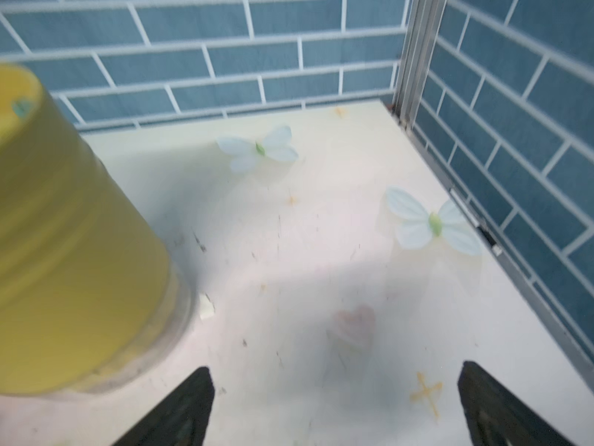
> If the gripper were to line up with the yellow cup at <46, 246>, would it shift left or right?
left
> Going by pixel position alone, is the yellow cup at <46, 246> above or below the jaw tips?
above
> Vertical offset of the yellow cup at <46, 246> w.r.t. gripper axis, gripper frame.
up by 3.7 cm
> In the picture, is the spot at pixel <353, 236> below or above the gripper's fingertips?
above
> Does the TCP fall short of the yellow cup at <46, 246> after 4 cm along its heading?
no
